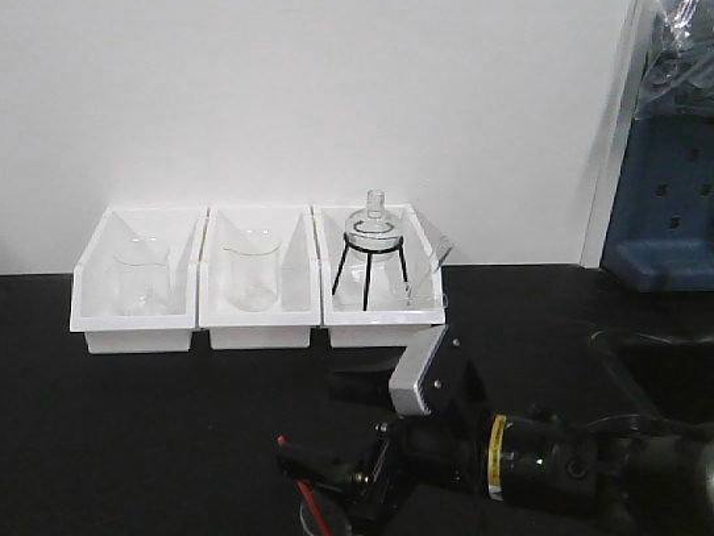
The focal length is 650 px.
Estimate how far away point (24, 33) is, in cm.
89.3
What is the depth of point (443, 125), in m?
0.954
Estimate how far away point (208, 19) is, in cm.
88.7
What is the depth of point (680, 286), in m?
0.948
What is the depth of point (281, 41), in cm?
90.0
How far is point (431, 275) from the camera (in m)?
0.837
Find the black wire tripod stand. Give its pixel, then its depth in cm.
(368, 265), 101.8 cm
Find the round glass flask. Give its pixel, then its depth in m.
(376, 227), 0.894 m
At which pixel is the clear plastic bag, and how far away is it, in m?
(679, 80), 0.851 m
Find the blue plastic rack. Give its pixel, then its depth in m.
(659, 239), 1.020 m
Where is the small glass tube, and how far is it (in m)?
(435, 266), 0.837 m
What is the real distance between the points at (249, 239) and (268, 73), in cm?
25.5
